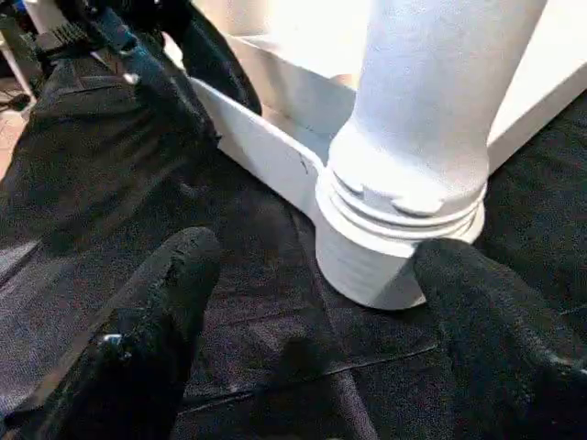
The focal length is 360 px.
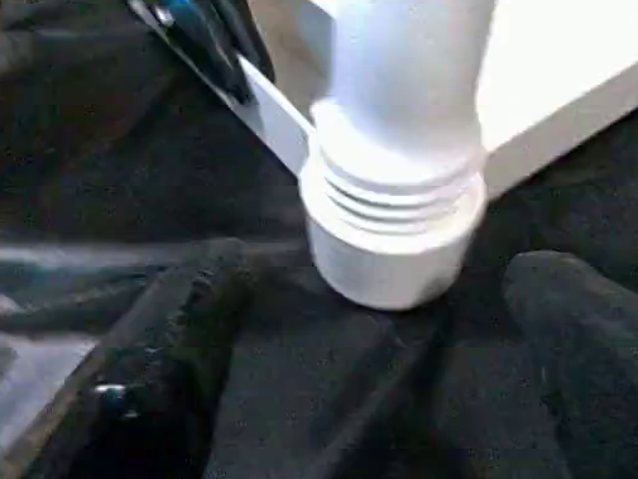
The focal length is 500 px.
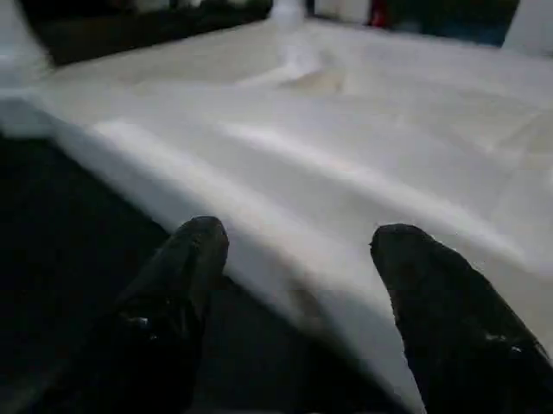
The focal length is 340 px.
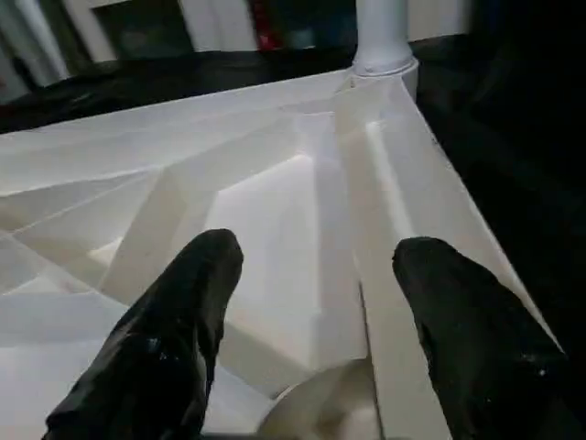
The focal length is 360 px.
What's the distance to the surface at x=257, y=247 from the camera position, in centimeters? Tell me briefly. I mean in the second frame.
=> About 19.0 cm from the camera.
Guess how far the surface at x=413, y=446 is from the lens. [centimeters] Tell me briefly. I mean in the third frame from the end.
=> About 14.4 cm.
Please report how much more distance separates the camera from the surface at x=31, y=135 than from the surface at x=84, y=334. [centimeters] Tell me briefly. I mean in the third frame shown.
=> Approximately 13.3 cm.
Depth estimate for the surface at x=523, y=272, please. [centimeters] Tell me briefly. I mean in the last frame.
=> 18.1 cm.
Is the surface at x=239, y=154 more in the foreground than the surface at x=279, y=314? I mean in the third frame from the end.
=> no
